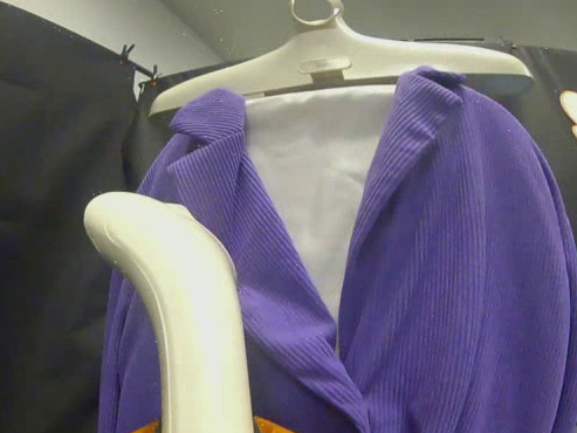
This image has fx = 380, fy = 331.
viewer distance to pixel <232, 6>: 2.328m.
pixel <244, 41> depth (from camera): 2.768m.
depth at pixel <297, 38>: 0.359m.
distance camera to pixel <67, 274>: 0.757m.
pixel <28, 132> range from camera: 0.752m.
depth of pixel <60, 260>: 0.752m.
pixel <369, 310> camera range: 0.231m.
